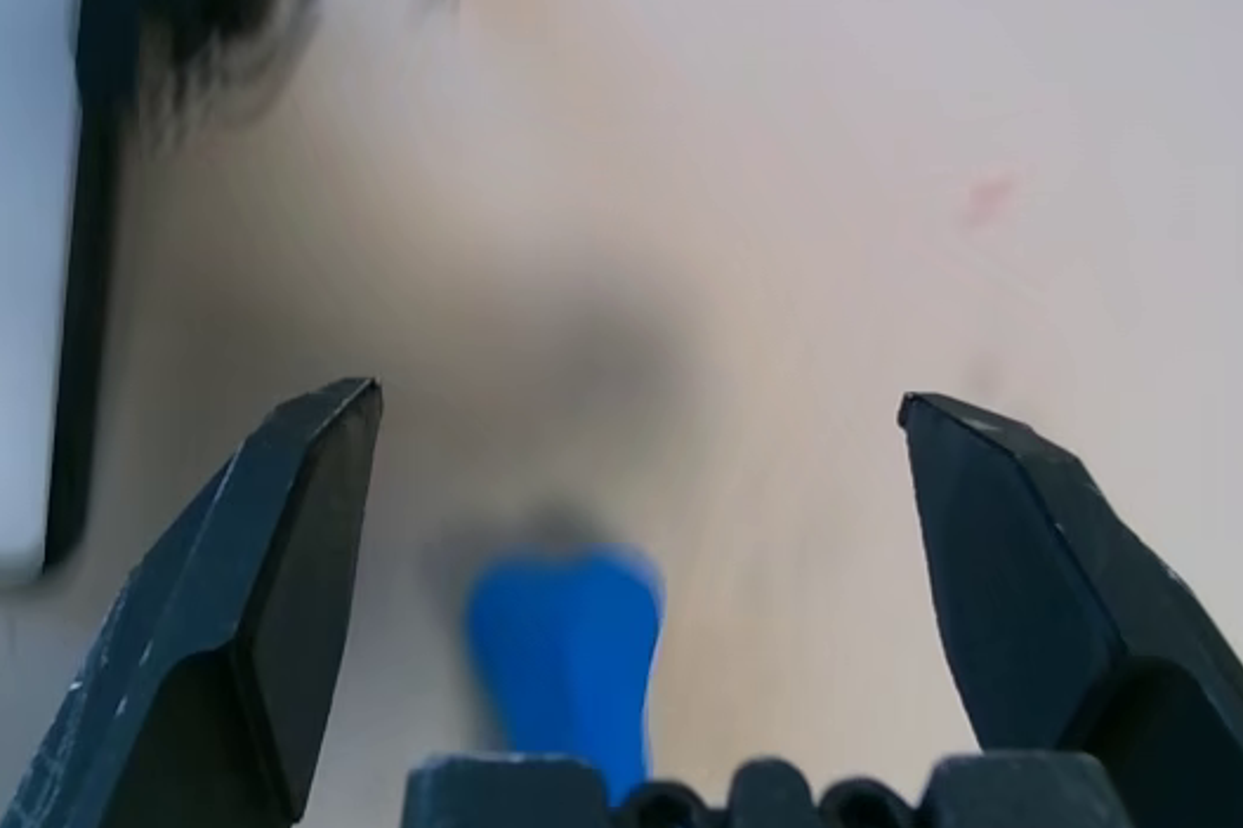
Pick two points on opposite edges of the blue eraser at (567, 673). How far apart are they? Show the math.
Actual size ≈ 2.8 cm
Edges: (475, 673), (649, 673)
Apparent size = 649 − 475 = 174 px
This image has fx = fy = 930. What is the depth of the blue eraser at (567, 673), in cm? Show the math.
Depth = focal length × actual size ÷ apparent size = 930 × 2.8 ÷ 174 = 15.0 cm
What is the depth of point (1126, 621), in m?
0.079
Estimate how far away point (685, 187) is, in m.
0.155
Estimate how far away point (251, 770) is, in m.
0.080
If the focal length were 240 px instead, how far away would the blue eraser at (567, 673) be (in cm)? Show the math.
Depth = focal length × actual size ÷ apparent size = 240 × 2.8 ÷ 174 = 3.9 cm
